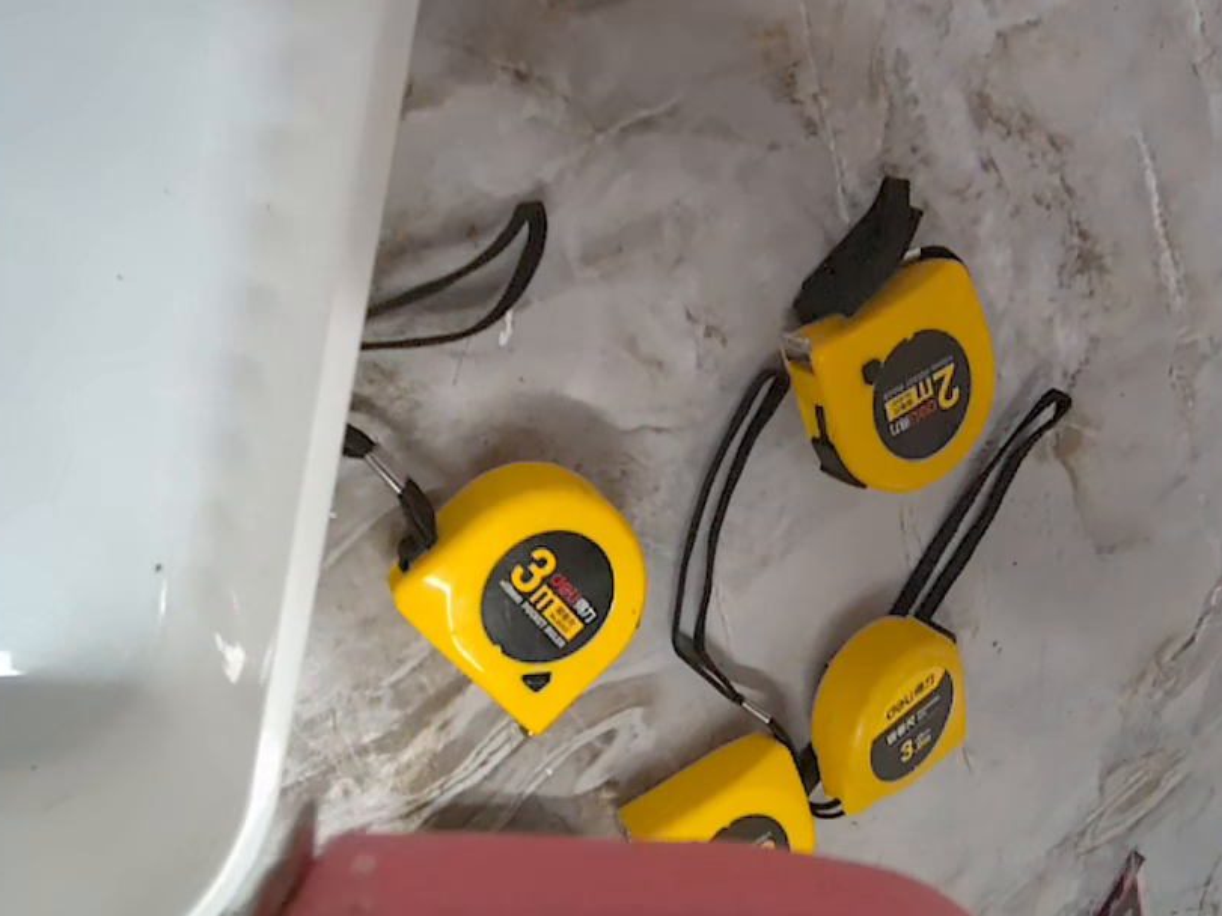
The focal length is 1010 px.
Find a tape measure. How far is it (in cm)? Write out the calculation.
Position in the image: (885, 348)
Opposite edges: (848, 232), (931, 482)
Apparent span = sqrt((931 - 848)^2 + (482 - 232)^2) = 263 px
True span ≈ 7.2 cm
Depth = focal length * true span / apparent span = 1010 * 7.2 / 263 = 27.7 cm
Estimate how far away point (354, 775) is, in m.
0.27
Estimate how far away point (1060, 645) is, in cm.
39.5
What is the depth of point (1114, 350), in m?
0.36
